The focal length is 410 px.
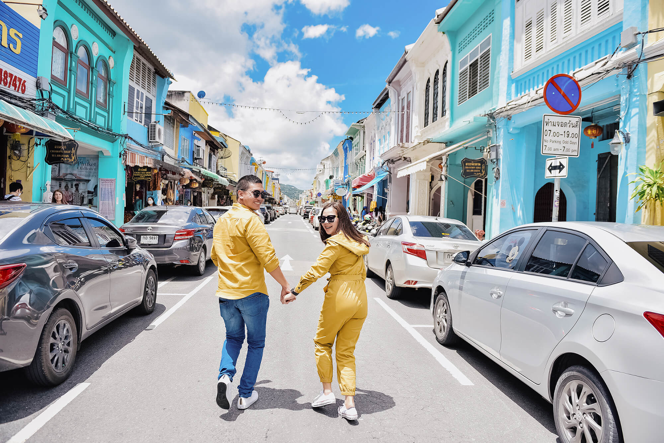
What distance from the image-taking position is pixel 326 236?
3.54m

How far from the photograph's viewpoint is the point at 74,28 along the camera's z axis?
13.2 meters

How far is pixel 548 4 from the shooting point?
1024 centimetres

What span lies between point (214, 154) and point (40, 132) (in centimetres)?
2962

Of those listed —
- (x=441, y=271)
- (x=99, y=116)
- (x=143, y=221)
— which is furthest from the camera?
(x=99, y=116)

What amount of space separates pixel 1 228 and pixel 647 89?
30.0 ft

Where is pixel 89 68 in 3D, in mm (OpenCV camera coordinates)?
(-8407, -5293, 14336)

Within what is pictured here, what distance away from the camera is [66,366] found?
3.77 m

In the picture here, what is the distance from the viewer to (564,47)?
9.30 meters

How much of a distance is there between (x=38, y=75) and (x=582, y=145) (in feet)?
48.6

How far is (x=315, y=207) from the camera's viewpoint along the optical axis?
168 feet

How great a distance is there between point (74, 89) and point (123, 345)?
11.6m

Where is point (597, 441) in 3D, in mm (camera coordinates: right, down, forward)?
(1641, 1358, 2561)

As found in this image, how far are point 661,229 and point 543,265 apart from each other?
2.96 ft

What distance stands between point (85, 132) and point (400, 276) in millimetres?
12085

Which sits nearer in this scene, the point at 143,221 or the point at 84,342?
the point at 84,342

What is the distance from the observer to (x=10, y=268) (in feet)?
10.3

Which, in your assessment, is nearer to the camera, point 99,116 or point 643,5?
point 643,5

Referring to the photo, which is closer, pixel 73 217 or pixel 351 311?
pixel 351 311

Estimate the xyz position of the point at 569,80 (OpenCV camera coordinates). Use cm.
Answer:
(341, -202, 594)

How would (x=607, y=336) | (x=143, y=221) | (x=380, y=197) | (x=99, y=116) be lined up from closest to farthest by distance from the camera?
(x=607, y=336)
(x=143, y=221)
(x=99, y=116)
(x=380, y=197)

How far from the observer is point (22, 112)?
27.1 feet

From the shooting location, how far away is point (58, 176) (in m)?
15.0
